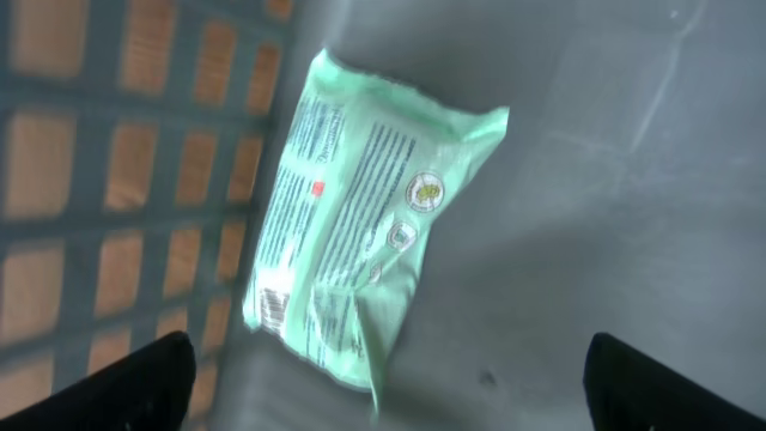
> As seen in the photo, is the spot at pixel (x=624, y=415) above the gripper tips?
No.
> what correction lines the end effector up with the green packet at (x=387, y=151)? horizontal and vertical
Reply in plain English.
The planar move that aligns the end effector with the green packet is 2 millimetres to the right and 34 millimetres up.
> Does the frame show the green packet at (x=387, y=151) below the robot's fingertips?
No.
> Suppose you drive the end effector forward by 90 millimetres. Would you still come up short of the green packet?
no
